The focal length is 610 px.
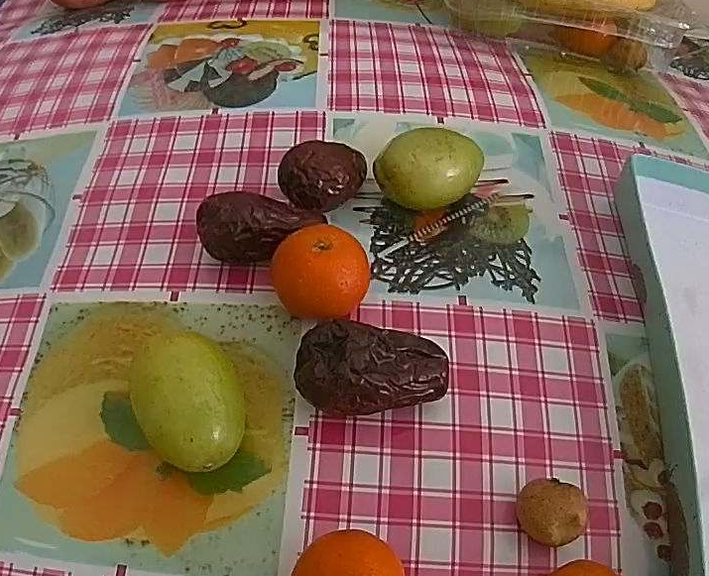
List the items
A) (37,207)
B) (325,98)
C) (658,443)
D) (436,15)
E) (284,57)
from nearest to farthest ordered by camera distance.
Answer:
(658,443) < (37,207) < (325,98) < (284,57) < (436,15)

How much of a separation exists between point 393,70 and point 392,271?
0.144 m

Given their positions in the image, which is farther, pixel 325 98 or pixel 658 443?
pixel 325 98

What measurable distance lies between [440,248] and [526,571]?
0.443 feet

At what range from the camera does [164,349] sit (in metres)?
0.185

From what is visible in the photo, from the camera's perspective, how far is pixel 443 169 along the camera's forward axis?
249mm

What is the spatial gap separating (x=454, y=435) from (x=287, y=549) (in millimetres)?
71

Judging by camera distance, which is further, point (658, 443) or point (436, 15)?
point (436, 15)

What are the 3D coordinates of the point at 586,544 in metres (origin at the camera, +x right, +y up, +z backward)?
(0.084, -0.082, -0.187)

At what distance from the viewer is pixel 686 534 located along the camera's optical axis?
17.0 cm

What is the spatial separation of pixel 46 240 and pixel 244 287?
10.0 centimetres

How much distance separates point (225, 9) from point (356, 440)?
322 millimetres

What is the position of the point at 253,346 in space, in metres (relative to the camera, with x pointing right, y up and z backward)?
(-0.038, -0.022, -0.225)

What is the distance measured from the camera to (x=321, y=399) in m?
0.193

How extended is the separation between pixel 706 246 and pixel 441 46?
192mm

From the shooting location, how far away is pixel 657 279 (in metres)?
0.221

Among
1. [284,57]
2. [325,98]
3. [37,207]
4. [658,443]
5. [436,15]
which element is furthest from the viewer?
[436,15]

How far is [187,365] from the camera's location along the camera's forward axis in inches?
7.18

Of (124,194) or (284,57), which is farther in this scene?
(284,57)

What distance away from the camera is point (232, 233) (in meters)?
0.228

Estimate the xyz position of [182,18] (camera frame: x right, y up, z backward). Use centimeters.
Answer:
(-10.5, 19.2, -38.2)

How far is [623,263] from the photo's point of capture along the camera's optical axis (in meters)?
0.266

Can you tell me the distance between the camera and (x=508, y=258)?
260mm
